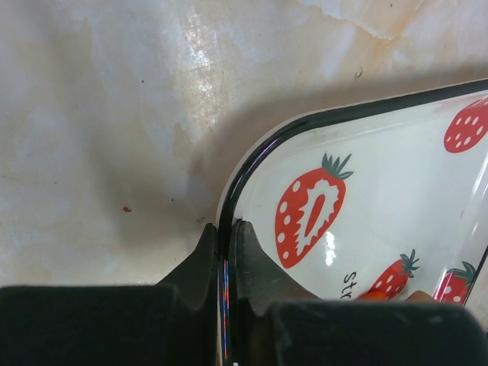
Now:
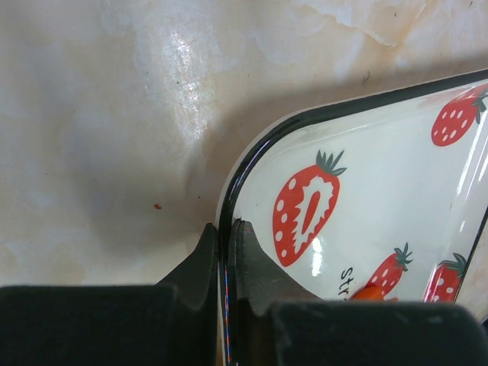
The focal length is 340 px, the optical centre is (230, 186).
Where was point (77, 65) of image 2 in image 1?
[28, 64]
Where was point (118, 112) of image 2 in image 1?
[77, 113]
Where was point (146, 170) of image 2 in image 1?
[112, 172]
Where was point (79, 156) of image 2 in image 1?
[37, 159]
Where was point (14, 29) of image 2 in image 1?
out of view
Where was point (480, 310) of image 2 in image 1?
out of view
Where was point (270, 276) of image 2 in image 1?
on the gripper
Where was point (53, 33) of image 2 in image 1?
out of view
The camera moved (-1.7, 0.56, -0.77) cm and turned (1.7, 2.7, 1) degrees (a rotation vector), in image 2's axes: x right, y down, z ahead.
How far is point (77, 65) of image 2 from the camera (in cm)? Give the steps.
Match in image 1: (28, 64)
Lens distortion: small
With the camera's turn undone = (28, 64) rotated by (-1.7, -2.7, -1) degrees = (6, 76)
Disparity in x = 6 − 77 = -71 px
Pixels from centre = 6 − 230 = -224 px
Depth = (focal length × move right − pixels from centre × move ahead) ÷ disparity = (340 × (-1.7) − (-224) × (-0.77)) ÷ (-71) = (-578 − 172.48) ÷ (-71) = -750.48 ÷ (-71) = 10.6 cm
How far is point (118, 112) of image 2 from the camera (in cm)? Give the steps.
Match in image 1: (77, 113)
Lens distortion: small
With the camera's turn undone = (77, 113) rotated by (-1.7, -2.7, -1) degrees = (57, 125)
Disparity in x = 57 − 118 = -61 px
Pixels from centre = 57 − 230 = -173 px
Depth = (focal length × move right − pixels from centre × move ahead) ÷ disparity = (340 × (-1.7) − (-173) × (-0.77)) ÷ (-61) = (-578 − 133.21) ÷ (-61) = -711.21 ÷ (-61) = 11.7 cm
